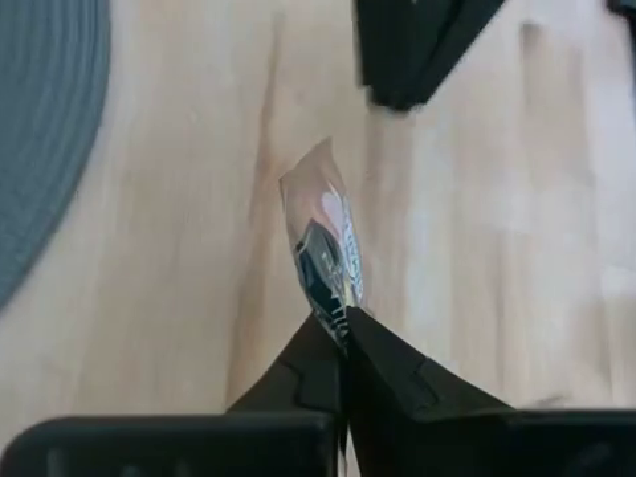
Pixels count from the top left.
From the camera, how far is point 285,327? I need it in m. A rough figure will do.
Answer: Roughly 0.16m.
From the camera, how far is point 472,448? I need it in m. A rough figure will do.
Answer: Roughly 0.04m.
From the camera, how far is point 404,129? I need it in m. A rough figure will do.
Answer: Roughly 0.20m.
